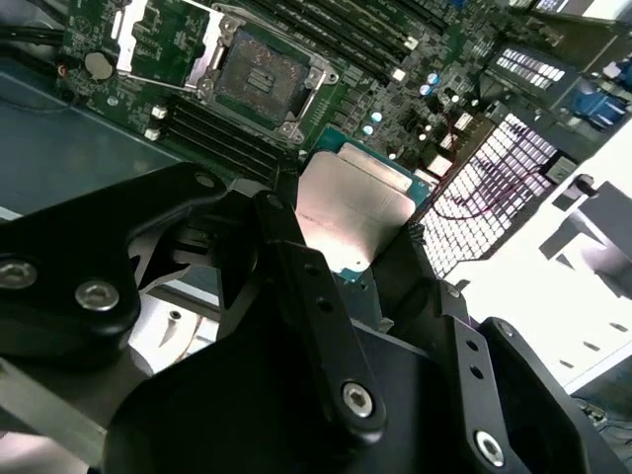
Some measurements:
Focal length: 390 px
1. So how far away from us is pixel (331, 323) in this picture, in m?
Roughly 0.074 m from the viewpoint.
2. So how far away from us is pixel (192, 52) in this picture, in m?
Roughly 0.293 m from the viewpoint.
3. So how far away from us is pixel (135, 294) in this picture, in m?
Roughly 0.067 m from the viewpoint.
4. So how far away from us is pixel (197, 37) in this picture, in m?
Roughly 0.287 m from the viewpoint.
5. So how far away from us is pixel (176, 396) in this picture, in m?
Roughly 0.058 m from the viewpoint.
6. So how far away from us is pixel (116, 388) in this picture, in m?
Roughly 0.061 m from the viewpoint.
